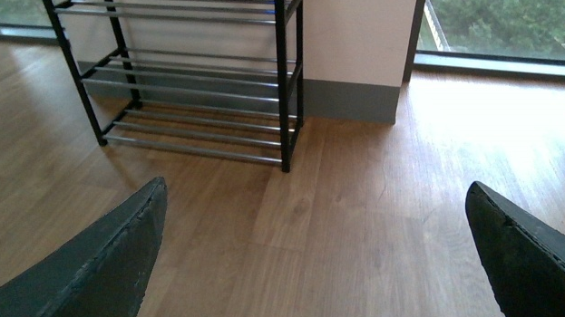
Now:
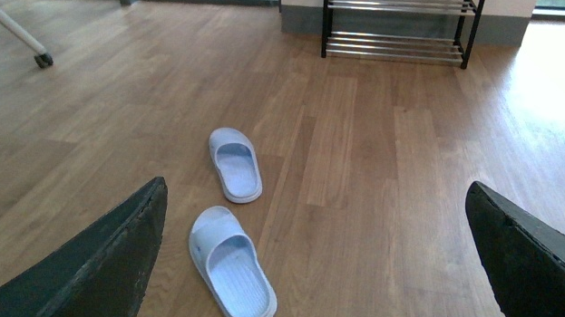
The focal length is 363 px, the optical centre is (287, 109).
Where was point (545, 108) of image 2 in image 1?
[543, 108]
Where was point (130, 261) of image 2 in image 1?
on the gripper
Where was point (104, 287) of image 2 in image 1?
on the gripper
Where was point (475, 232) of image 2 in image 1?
on the gripper
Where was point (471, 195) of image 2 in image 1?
on the gripper
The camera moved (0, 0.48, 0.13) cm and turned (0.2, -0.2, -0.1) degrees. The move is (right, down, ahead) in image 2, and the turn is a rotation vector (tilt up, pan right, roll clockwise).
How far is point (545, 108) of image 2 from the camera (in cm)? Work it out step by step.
Same point in image 1: (543, 108)
Lens distortion: small
Without the rotation = (543, 108) rotated by (-0.2, 0.2, 0.1) degrees = (545, 110)
Disparity in y = 110 - 108 = 2 px, too small to triangulate
Depth ≈ 101.3 cm
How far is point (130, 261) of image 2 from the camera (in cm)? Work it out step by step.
Same point in image 1: it moves with the camera, so can't triangulate
Depth ≈ 7.9 cm
